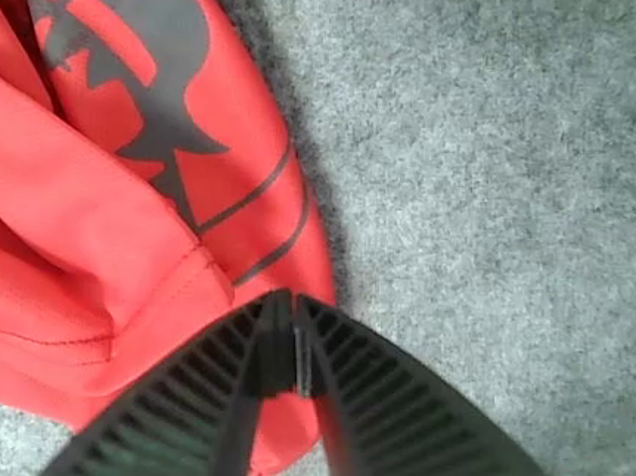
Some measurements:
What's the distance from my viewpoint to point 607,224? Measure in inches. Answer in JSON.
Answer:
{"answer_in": 9.0}
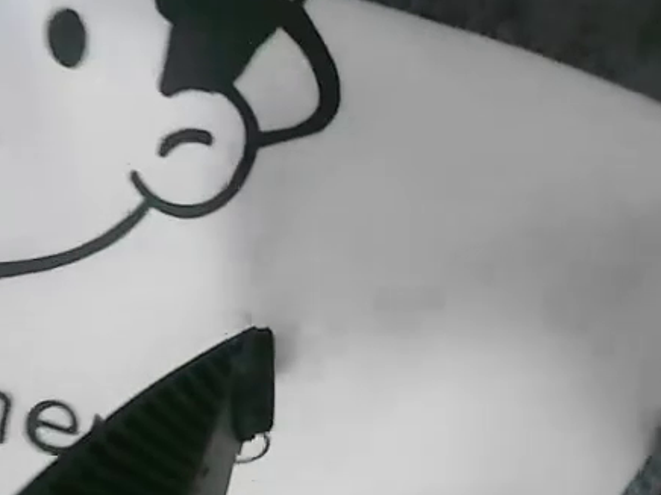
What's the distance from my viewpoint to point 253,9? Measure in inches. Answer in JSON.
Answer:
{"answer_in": 5.1}
